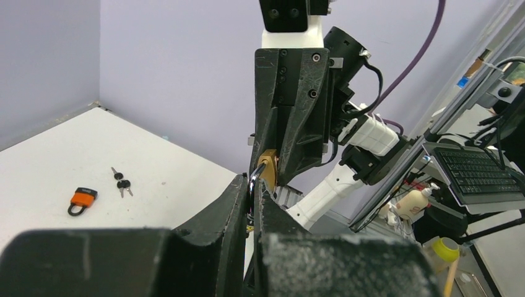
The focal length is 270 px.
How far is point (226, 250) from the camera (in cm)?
6.8
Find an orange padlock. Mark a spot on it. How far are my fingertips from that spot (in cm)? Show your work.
Where the fingertips would meet: at (251, 182), depth: about 14.9 cm
Orange padlock: at (84, 196), depth: about 64.1 cm
Ahead = object depth - fingertip depth = 64.1 - 14.9 = 49.2 cm
Right of the fingertips: about -42.1 cm
Down from the fingertips: about 9.1 cm
Distance = sqrt(ahead^2 + right^2 + down^2) = sqrt(49.2^2 + (-42.1)^2 + 9.1^2) = 65.4 cm
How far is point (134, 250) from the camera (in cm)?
3.2
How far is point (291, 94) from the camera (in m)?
0.234
